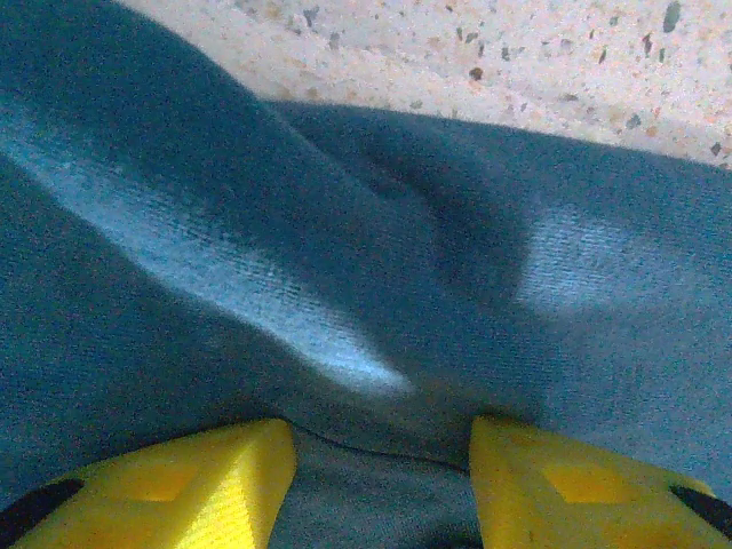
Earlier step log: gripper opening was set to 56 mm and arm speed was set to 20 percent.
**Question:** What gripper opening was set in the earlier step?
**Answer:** 56 mm

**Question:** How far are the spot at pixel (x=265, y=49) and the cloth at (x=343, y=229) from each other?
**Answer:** 3.2 centimetres

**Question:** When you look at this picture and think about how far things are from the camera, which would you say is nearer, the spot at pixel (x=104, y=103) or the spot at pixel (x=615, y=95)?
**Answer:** The spot at pixel (x=104, y=103)

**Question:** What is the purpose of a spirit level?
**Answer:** A spirit level shows whether a surface is horizontal or vertical.

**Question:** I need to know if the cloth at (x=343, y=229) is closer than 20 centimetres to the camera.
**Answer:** Yes

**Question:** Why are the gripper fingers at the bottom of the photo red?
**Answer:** They are yellow, not red.

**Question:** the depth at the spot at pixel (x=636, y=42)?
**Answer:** 8.5 centimetres

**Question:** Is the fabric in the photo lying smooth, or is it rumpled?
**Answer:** The fabric is rumpled, with visible folds.

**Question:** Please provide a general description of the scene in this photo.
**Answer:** A rumpled blue fabric fills most of the view, with brighter patches of light falling across it. A pale speckled surface is visible along the top. Two yellow gripper fingers extend into the view from the bottom.

